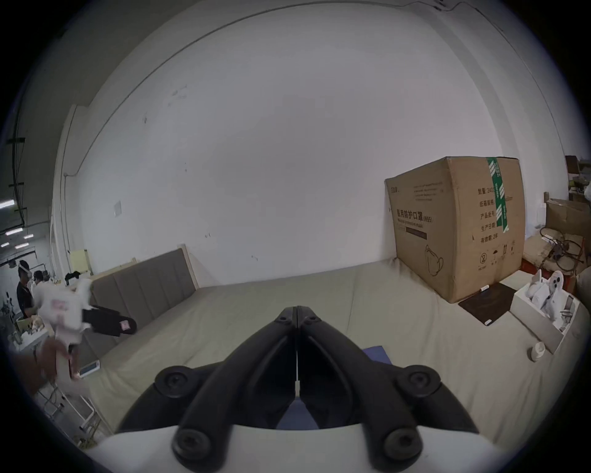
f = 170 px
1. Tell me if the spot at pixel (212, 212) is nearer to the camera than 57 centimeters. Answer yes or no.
no
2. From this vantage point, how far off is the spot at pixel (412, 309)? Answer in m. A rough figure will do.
0.49 meters
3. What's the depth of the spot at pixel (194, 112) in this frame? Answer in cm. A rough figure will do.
104 centimeters
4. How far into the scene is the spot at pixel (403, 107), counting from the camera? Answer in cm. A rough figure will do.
82 centimeters
